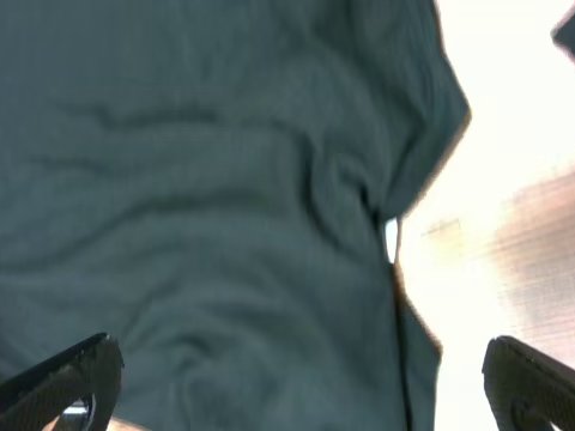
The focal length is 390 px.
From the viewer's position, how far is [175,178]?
30.5 cm

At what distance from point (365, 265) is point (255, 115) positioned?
122mm

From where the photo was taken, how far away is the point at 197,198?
0.975 ft

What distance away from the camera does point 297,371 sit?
277 millimetres

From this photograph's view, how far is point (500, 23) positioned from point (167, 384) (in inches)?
14.23

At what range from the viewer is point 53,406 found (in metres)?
0.072

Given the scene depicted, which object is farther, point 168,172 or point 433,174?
point 168,172

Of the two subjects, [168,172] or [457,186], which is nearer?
[457,186]

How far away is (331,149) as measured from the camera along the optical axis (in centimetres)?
23.9

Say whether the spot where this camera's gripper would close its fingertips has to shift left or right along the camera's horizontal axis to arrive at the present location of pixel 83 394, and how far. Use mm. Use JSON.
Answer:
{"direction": "left", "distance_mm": 46}

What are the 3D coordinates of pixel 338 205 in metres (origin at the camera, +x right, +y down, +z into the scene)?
(0.032, -0.006, 0.242)

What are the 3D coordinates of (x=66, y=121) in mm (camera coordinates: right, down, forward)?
(-200, -85, 357)

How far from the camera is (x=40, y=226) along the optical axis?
40.4cm

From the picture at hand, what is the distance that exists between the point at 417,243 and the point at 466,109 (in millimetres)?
78

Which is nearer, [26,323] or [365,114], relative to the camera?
[365,114]

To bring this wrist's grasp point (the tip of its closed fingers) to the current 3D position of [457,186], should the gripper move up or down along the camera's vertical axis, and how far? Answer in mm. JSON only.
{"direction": "up", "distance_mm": 50}

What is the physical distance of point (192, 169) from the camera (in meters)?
0.295

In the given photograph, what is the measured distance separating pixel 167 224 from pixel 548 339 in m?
0.269

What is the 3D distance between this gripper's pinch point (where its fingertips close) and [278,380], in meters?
0.211

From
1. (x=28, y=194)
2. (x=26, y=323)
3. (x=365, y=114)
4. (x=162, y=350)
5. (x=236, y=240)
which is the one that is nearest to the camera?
(x=365, y=114)

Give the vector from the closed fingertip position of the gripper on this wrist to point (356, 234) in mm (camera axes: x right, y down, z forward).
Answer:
(39, -23, 145)

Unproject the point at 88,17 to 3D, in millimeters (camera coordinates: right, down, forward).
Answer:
(-163, -163, 322)

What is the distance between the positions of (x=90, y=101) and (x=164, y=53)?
0.094 metres

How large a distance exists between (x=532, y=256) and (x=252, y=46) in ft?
0.681

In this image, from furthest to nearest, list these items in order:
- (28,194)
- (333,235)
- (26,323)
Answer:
(26,323) → (28,194) → (333,235)

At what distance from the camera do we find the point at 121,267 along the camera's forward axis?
35.3cm

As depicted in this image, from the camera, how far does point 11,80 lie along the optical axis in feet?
1.274
